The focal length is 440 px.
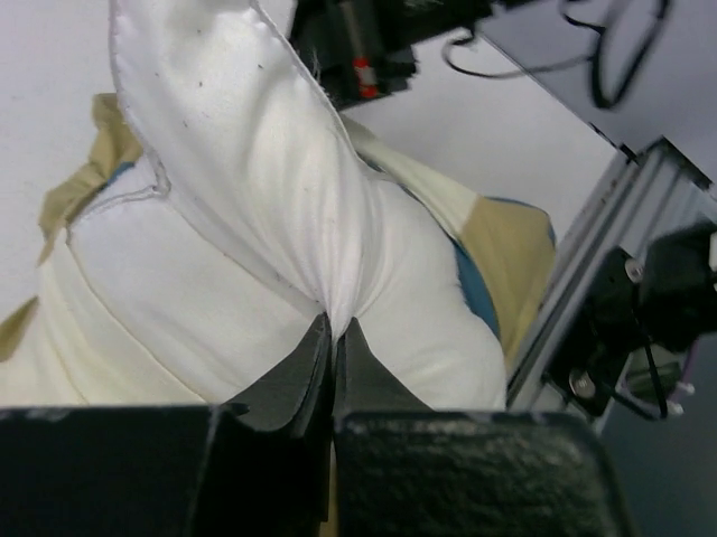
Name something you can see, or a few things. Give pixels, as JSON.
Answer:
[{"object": "white pillow", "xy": [280, 213]}]

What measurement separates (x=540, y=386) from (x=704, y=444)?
0.189 meters

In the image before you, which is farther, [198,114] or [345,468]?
[198,114]

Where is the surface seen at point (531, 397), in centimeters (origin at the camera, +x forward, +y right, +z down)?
(41.7, 16.9, 11.5)

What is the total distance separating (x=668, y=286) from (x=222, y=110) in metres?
0.361

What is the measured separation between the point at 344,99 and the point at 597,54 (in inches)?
19.40

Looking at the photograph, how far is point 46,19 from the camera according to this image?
0.421 m

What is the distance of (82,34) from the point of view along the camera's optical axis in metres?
0.424

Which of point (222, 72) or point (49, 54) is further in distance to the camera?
point (49, 54)

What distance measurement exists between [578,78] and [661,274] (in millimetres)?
375

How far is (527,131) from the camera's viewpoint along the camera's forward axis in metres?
0.543

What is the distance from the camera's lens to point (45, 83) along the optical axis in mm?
395

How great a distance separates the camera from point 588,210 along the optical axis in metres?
0.529

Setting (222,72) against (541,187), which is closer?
(222,72)

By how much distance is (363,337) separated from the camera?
4.78 inches

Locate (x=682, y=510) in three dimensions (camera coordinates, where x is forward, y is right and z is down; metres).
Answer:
(0.411, 0.311, 0.220)

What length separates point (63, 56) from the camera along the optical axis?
0.410 metres

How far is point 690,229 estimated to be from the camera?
1.186ft
